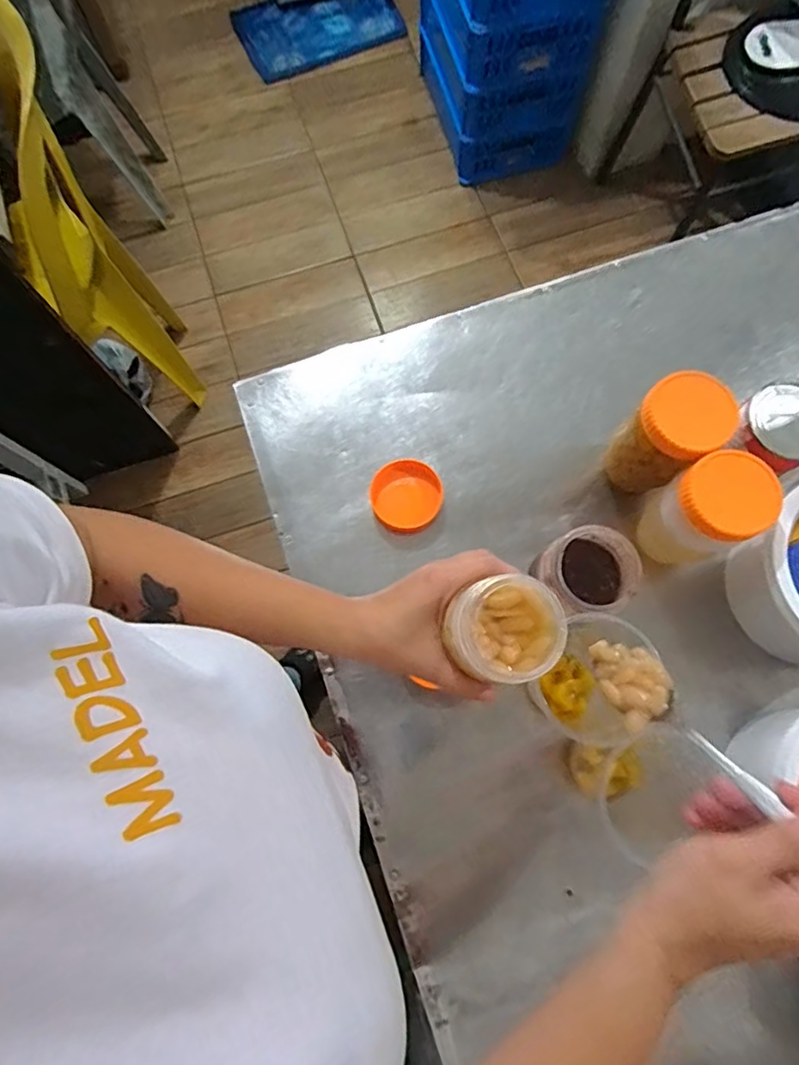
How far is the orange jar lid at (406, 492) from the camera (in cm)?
58.1
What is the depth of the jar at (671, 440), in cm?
52.5
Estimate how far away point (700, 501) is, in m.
0.46
